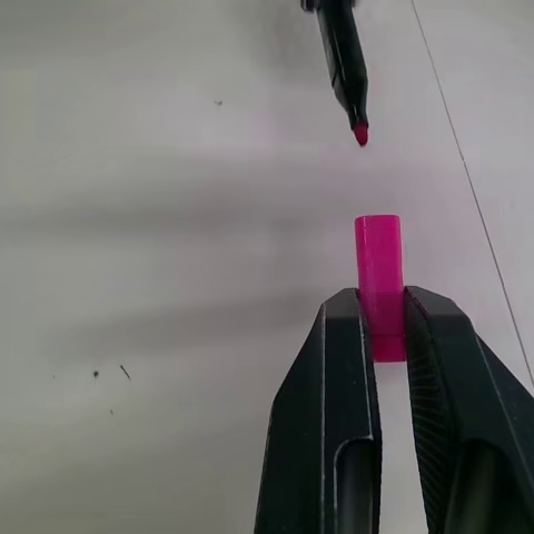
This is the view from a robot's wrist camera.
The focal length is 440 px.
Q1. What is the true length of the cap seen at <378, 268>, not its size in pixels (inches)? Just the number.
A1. 1.3

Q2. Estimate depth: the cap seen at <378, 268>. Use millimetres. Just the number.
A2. 98

